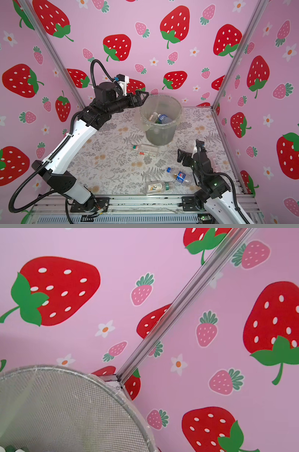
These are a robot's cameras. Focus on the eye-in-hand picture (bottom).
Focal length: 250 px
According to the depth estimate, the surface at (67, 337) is 0.614 metres from the camera.
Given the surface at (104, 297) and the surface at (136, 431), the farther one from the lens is the surface at (104, 297).
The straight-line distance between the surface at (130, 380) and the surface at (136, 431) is 0.534 metres.
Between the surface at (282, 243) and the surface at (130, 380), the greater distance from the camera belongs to the surface at (130, 380).
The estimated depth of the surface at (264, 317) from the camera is 0.644 metres.
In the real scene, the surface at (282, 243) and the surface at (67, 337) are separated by 0.551 metres, point to point.
